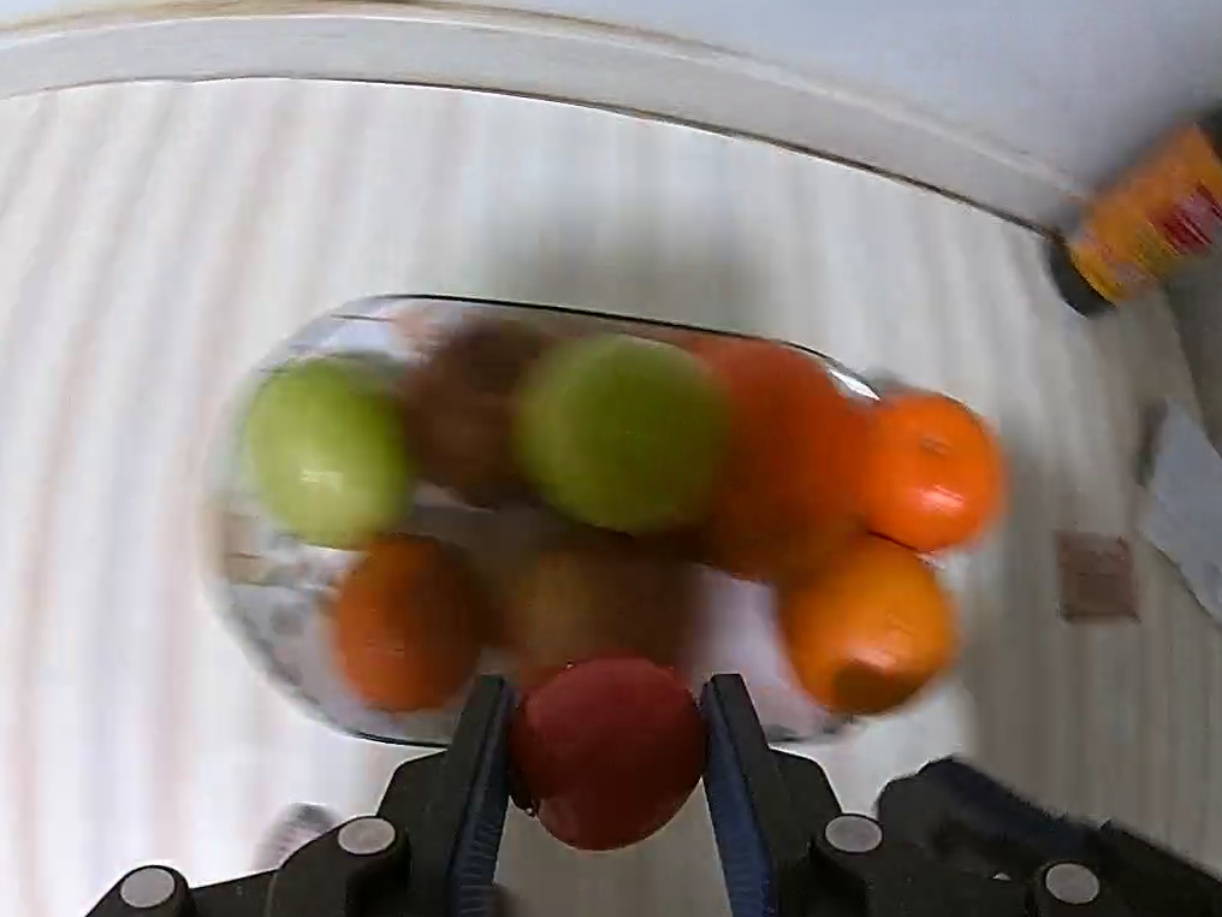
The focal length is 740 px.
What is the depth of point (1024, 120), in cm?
33.0
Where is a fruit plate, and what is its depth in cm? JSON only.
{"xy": [272, 584], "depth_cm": 22.8}
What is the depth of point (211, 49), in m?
0.272
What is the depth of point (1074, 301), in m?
0.388
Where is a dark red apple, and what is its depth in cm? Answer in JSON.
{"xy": [606, 740], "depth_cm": 10.4}
